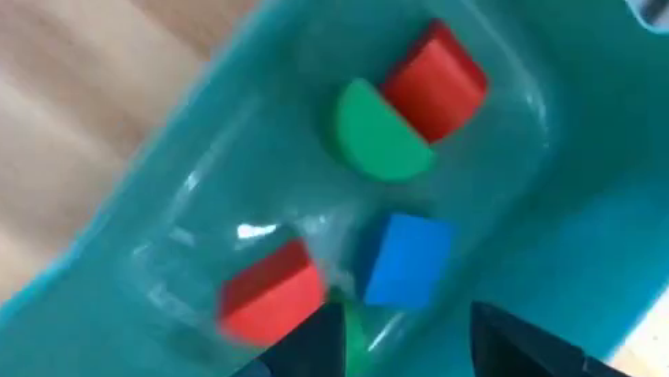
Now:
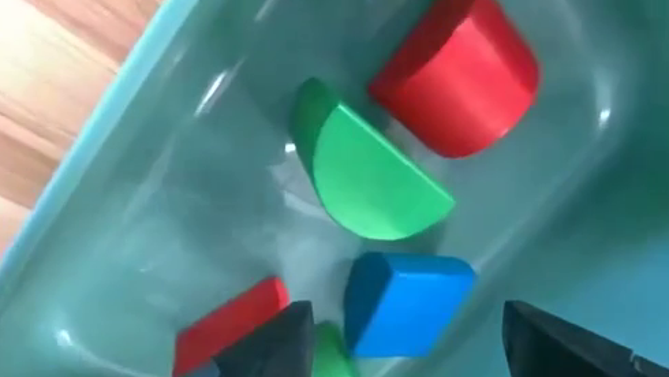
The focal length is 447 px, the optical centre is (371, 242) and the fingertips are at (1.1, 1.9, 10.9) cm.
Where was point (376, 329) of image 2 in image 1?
[381, 277]
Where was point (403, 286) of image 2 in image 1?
[402, 236]
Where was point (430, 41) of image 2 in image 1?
[411, 54]
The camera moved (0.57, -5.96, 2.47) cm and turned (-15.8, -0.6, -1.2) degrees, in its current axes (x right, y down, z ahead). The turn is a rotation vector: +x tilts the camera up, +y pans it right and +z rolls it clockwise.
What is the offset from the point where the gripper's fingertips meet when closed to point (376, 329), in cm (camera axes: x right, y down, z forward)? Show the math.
In image 1: (381, 277)
Lens distortion: small
With the camera's turn undone = (381, 277) rotated by (15.8, 0.6, 1.2) degrees = (386, 153)
Disparity in y = 153 - 329 = -176 px
Pixels from centre = 153 - 242 = -89 px
Depth = (focal length × move down - pixels from centre × move ahead) / disparity = (447 × (-5.96) - (-89) × 2.47) / (-176) = (-2664.12 - (-219.83)) / (-176) = -2444.29 / (-176) = 13.9 cm
Right of the camera = (x - centre x) × depth / focal length = (376 - 371) × 13.9 / 447 = 0.2 cm
Down from the camera = (y - centre y) × depth / focal length = (329 - 242) × 13.9 / 447 = 2.7 cm
Offset = (right, down, depth) - fingertips = (0.2, 2.7, 13.9) - (1.1, 1.9, 10.9) = (-0.9, 0.8, 3.0) cm
Between the fingers? no
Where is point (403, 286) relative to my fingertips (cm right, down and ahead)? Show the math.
In image 1: (402, 236)
Lens distortion: small
With the camera's turn undone = (402, 236) rotated by (15.8, 0.6, 1.2) degrees = (410, 110)
Disparity in y = 110 - 286 = -176 px
Pixels from centre = 110 - 242 = -132 px
Depth = (focal length × move down - pixels from centre × move ahead) / disparity = (447 × (-5.96) - (-132) × 2.47) / (-176) = (-2664.12 - (-326.04)) / (-176) = -2338.08 / (-176) = 13.3 cm
Right of the camera = (x - centre x) × depth / focal length = (403 - 371) × 13.3 / 447 = 1.0 cm
Down from the camera = (y - centre y) × depth / focal length = (286 - 242) × 13.3 / 447 = 1.3 cm
Offset = (right, down, depth) - fingertips = (1.0, 1.3, 13.3) - (1.1, 1.9, 10.9) = (-0.1, -0.6, 2.4) cm
Between the fingers? no
